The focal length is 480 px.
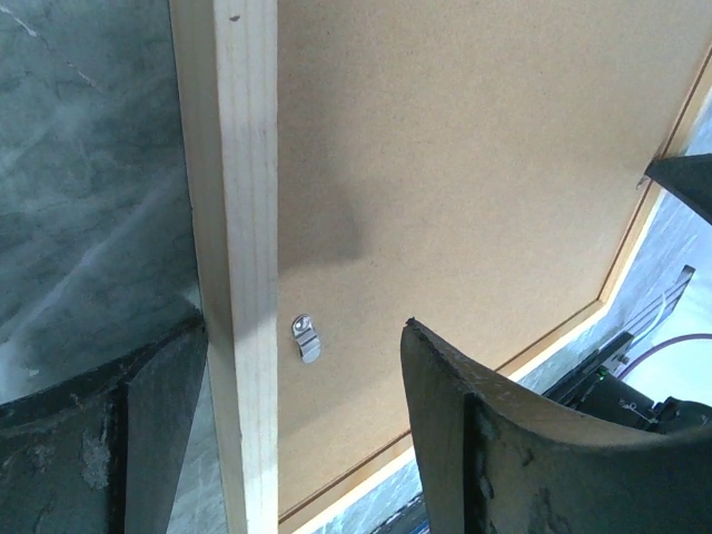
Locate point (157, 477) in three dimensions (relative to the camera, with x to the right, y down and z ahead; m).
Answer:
(-0.045, 0.048, 0.105)

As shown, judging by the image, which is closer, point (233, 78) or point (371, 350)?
point (233, 78)

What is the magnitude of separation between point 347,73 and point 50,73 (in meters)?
0.073

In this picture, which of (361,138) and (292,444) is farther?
(292,444)

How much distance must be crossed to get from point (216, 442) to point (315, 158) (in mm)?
116

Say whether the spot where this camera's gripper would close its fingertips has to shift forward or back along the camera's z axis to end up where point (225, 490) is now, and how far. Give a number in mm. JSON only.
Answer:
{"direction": "forward", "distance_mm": 46}

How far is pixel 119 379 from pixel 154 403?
0.052 feet

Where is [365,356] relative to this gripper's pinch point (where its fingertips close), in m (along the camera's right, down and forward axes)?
(0.021, 0.020, 0.058)

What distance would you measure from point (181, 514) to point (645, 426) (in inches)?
18.91

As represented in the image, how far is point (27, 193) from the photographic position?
0.322 feet

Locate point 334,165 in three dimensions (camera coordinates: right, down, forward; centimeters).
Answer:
(-0.7, -3.1, 14.5)

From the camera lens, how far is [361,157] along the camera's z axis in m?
0.152

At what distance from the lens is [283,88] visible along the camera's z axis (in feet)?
0.400

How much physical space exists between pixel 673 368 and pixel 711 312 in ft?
0.365

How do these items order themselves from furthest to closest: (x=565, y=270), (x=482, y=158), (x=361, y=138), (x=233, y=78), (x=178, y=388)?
(x=565, y=270), (x=482, y=158), (x=361, y=138), (x=178, y=388), (x=233, y=78)

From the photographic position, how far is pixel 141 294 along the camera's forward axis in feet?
0.423

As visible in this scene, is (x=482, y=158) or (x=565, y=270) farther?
(x=565, y=270)

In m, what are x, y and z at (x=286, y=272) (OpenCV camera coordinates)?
(-0.023, 0.002, 0.153)

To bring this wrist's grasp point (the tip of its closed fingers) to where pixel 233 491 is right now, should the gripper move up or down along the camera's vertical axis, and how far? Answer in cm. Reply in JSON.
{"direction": "down", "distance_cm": 7.0}

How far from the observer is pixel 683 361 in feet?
2.472

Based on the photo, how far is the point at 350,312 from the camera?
18.5cm

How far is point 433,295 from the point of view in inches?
8.66

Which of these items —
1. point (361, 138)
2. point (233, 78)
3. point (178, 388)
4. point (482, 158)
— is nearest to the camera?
point (233, 78)

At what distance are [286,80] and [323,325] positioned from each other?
90mm

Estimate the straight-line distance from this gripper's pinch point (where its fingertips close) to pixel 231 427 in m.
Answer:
0.045

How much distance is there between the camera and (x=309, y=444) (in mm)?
209

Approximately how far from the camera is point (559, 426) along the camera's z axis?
2.79 inches
